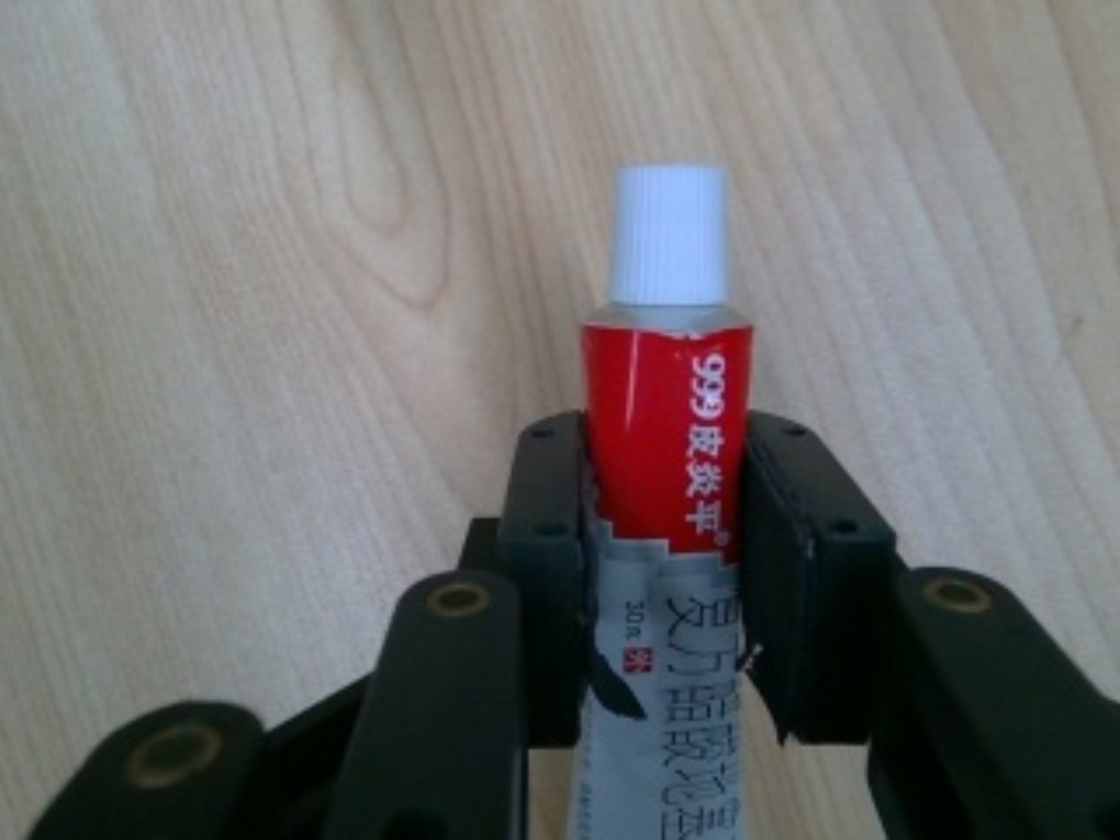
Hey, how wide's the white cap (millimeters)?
approx. 12 millimeters
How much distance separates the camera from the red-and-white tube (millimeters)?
approx. 81 millimeters
